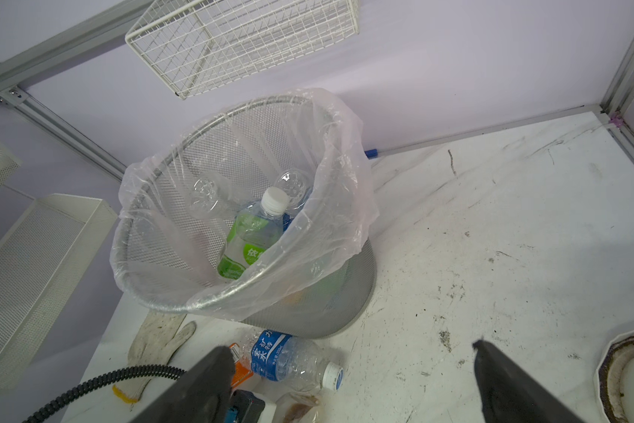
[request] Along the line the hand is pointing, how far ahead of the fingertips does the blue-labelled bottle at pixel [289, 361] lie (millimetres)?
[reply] Ignoring sideways offset, the blue-labelled bottle at pixel [289, 361] is ahead of the fingertips along the approach axis by 179 mm.
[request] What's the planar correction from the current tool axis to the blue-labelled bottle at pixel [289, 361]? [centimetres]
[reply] The in-plane displacement from the gripper axis to the blue-labelled bottle at pixel [289, 361] amounts to 8.6 cm to the left and 26.4 cm down.
